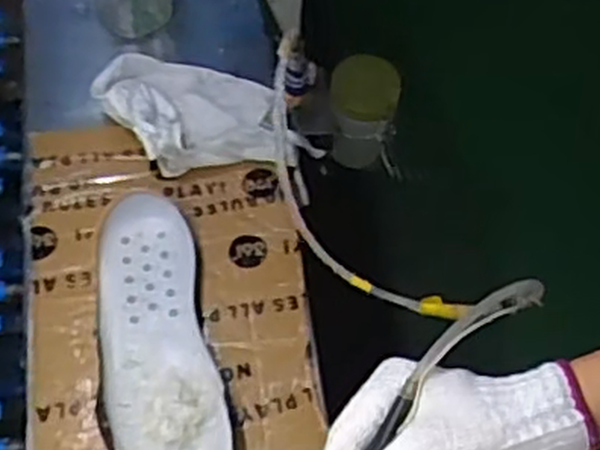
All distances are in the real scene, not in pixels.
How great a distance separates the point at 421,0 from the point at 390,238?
1.094 ft

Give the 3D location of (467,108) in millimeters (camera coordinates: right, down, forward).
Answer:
(183, -127, 920)

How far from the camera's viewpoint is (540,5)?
2.665 feet

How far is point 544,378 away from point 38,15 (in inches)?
24.94

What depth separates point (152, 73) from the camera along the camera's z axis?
0.816m

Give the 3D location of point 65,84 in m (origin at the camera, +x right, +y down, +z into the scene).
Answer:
(-0.222, -0.135, 0.843)

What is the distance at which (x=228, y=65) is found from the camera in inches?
32.99

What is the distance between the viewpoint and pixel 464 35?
84.0 cm

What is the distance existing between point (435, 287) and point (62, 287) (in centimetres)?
48.9

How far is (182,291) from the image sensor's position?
723 mm

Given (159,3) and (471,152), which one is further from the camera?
(471,152)

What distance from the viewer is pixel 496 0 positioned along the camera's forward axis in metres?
0.792

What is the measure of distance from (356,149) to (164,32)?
9.36 inches

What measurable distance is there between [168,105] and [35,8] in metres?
0.187

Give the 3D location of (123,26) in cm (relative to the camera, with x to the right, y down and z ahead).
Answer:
(-17.0, -19.3, 85.0)

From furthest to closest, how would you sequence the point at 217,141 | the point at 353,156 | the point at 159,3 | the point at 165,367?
the point at 353,156
the point at 159,3
the point at 217,141
the point at 165,367

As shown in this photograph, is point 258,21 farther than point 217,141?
Yes

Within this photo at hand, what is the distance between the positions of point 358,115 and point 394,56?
7.0cm

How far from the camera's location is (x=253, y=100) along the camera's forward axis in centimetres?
81.0

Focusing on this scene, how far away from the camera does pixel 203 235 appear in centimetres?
75.9

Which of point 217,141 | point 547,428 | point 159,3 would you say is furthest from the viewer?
point 159,3

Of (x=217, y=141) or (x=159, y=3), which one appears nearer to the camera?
(x=217, y=141)

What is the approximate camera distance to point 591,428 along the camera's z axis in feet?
1.436
